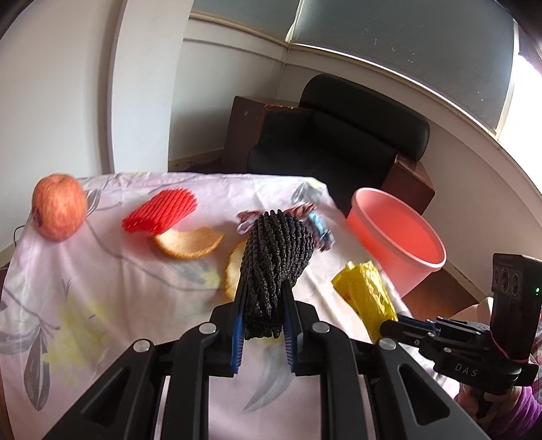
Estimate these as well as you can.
What's the depth of the black armchair at (341,141) in this frame?
~111.7 cm.

How far away does the point at (362,86) sit from the point where this was shot?
~110.6 cm.

Pick the farther one: the yellow wrapper at (365,293) or the point at (208,93).
The point at (208,93).

distance from camera to the point at (167,267)?
~20.7 cm.

Is the point at (390,291) located more distant from the camera compared to the cloth-covered table at (107,293)? (Y/N)
Y.

depth of the point at (180,159)
~125.3 cm.

How far are the black armchair at (341,141) and the yellow wrapper at (365,293) from each other?
~110.9 cm.

The point at (227,206) is how far from the camera?
~31.1 cm.

